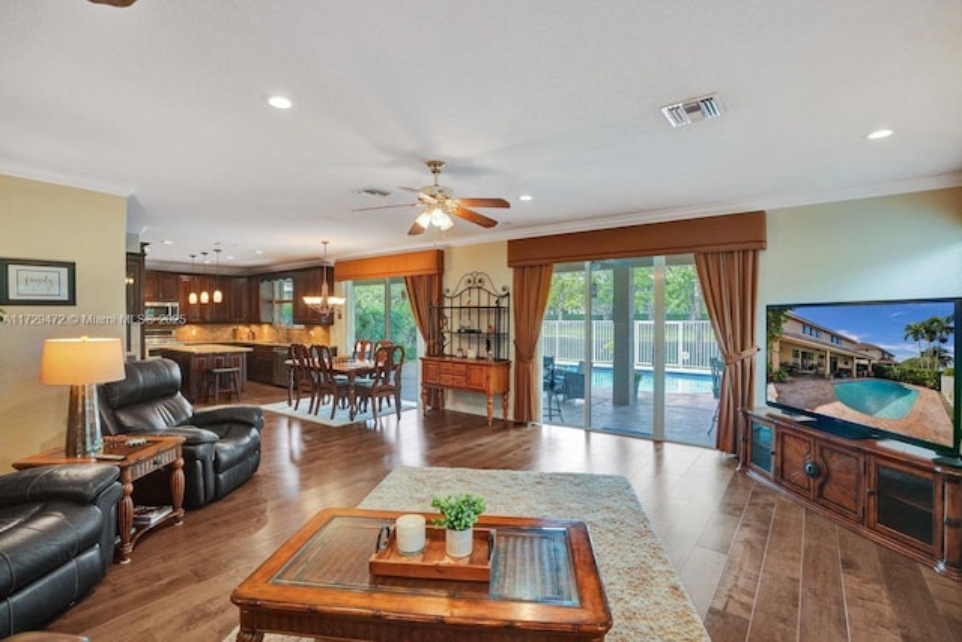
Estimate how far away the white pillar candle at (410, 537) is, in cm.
192.5
